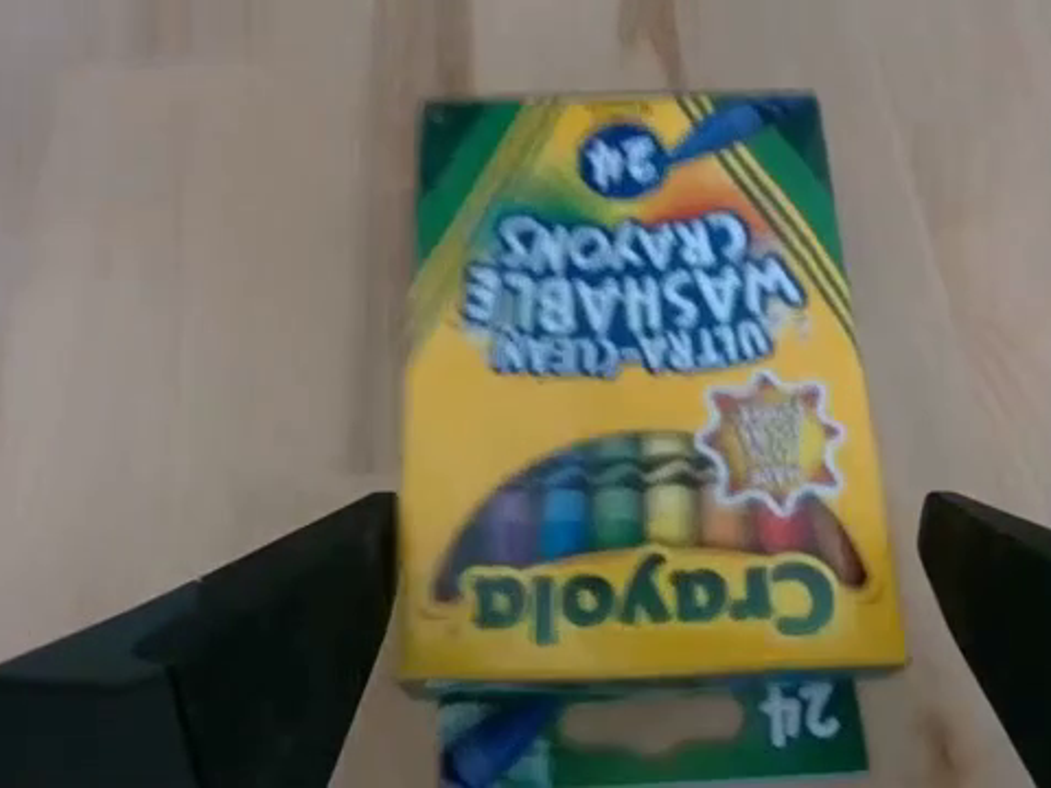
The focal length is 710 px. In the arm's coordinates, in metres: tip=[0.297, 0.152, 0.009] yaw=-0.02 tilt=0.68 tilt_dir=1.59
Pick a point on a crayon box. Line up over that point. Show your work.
Crayon box: at (644, 513)
Spot straight below the gripper: (660, 518)
Gap right in the image ≈ -0.003 m
Gap up in the image ≈ 0.000 m
Image right, in the arm's axes = (cos(yaw), sin(yaw)) = (cos(-0.02), sin(-0.02)) = (1.000, -0.020)
Image up, in the arm's axes = (-sin(yaw), cos(yaw)) = (0.020, 1.000)
Move = gap right × image right + gap up × image up = -0.003 × (1.000, -0.020) + 0.000 × (0.020, 1.000) = (-0.003, 0.000) m
Target = tip + move = (0.297, 0.152) + (-0.003, 0.000) = (0.294, 0.152) m
Length of the move = √((-0.003)² + 0.000²) = 0.003 m
Already lined up (within 0.02 m)? 0.003 < 0.02, so yes
